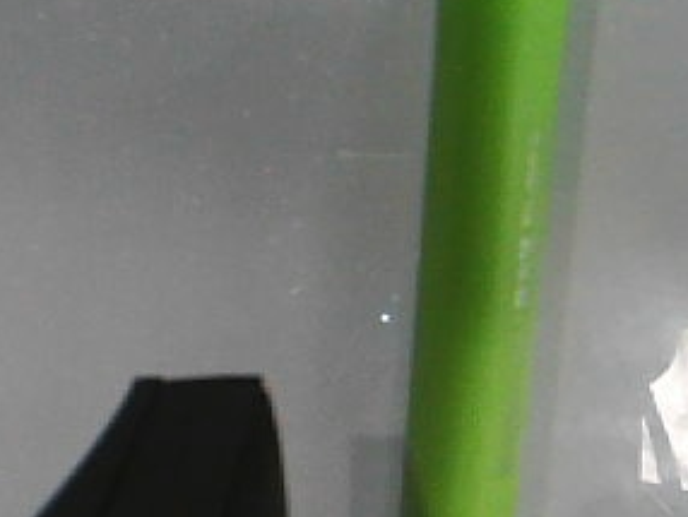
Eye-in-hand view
### depth of the spot at pixel (x=376, y=128)
Reply in plain English.
It's about 15.3 cm away.

### What's the 3D distance the spot at pixel (x=381, y=429) to the spot at pixel (x=215, y=90)? Reply in plain English.
Just about 5.1 cm.

### Can you tell how far the spot at pixel (x=381, y=429) is from the camera? Reply in plain English.
Depth: 16.6 cm.

### What is the distance between the spot at pixel (x=73, y=258) and the spot at pixel (x=402, y=284), measured point to point? Reply in plain English.
Approximately 4.5 cm.

### Kindly provide the distance between the spot at pixel (x=448, y=474) and the spot at pixel (x=376, y=128). Reply in plain English.
4.5 cm or so.

### Need depth of the spot at pixel (x=402, y=284) from the camera. Reply in plain English.
Depth: 15.9 cm.

